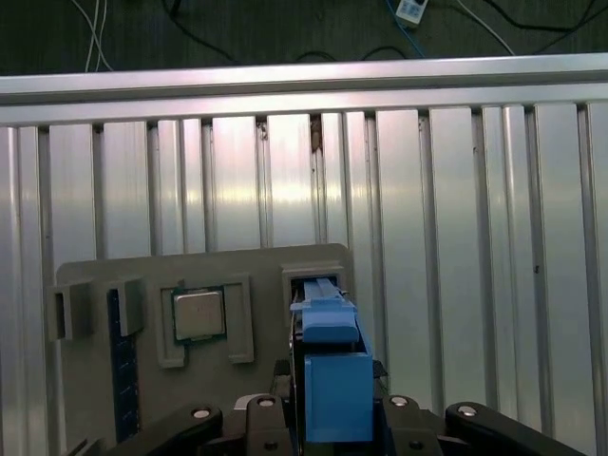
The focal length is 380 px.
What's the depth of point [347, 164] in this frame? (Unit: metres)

about 0.277 m

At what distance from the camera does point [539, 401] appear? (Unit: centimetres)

about 27.4 cm

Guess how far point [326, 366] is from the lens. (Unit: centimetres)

about 11.8 cm

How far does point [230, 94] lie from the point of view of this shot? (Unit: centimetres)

about 28.5 cm

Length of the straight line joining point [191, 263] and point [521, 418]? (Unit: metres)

about 0.264 m

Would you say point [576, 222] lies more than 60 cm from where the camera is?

no

